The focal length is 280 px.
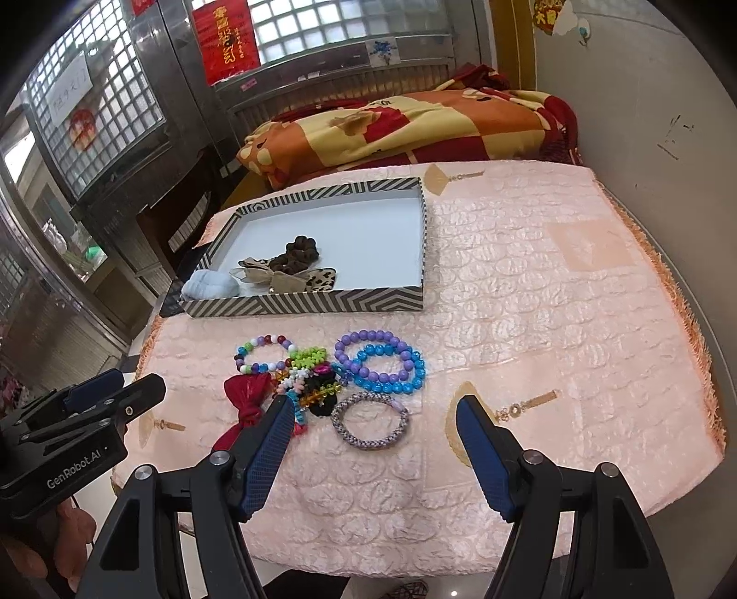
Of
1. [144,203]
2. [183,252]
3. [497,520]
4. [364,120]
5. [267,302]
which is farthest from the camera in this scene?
[144,203]

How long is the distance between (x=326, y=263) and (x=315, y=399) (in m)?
0.185

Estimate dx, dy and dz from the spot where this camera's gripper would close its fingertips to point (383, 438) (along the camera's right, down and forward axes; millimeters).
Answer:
(9, 55, 91)

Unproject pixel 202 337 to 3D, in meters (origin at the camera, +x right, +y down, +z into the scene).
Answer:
(-0.223, 0.014, 0.328)

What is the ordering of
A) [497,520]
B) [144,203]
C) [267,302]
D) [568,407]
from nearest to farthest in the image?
[497,520]
[568,407]
[267,302]
[144,203]

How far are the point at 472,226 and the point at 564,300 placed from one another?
0.156 metres

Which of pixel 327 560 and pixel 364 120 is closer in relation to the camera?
pixel 327 560

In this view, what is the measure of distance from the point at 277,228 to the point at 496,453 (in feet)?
1.478

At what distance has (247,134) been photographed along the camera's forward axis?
24.61 inches

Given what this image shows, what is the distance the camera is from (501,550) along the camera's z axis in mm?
148

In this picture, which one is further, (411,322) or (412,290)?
(411,322)

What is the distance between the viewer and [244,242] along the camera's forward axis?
1.410 ft

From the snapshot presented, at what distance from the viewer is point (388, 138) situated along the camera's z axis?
41.5cm

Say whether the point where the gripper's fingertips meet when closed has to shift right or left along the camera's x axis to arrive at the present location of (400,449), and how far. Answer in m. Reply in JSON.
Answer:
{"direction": "right", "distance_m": 0.022}

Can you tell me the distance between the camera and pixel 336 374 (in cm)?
26.0

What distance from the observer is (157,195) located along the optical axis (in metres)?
0.711

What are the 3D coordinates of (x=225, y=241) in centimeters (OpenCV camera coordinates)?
(-24.5, -14.3, 41.7)

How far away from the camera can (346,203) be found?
16.77 inches

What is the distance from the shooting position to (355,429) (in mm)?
230

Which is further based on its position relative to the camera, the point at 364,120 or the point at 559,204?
the point at 364,120

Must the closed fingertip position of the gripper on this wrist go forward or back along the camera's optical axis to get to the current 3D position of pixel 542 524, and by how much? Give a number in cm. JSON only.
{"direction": "back", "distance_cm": 8.3}

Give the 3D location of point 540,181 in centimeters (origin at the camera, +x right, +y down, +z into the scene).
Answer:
(28.8, -24.7, 37.5)

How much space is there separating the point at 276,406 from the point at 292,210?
425 mm

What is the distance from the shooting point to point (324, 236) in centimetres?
38.7

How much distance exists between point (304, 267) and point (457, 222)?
214mm

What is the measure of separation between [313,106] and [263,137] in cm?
22.4

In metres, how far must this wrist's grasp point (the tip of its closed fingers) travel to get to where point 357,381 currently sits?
0.122
